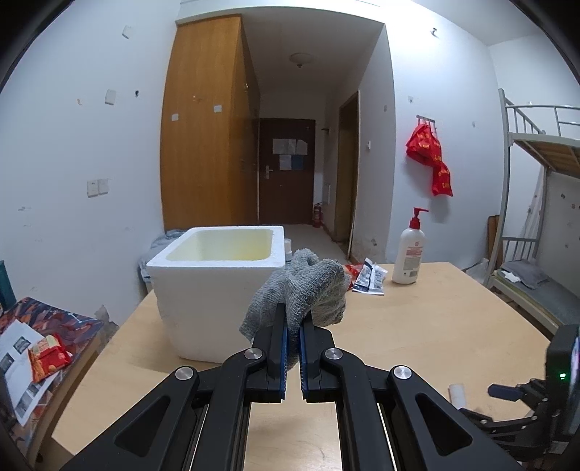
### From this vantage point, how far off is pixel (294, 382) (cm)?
About 26.7 cm from the camera.

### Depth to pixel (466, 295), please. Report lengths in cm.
Approximately 45.6 cm.

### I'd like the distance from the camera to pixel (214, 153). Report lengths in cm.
Depth: 149.5 cm.

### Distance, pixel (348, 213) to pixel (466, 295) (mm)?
Roughly 2692 mm in a straight line.

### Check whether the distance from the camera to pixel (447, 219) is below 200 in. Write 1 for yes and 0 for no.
1

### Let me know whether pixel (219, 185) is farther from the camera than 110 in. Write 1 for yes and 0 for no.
0

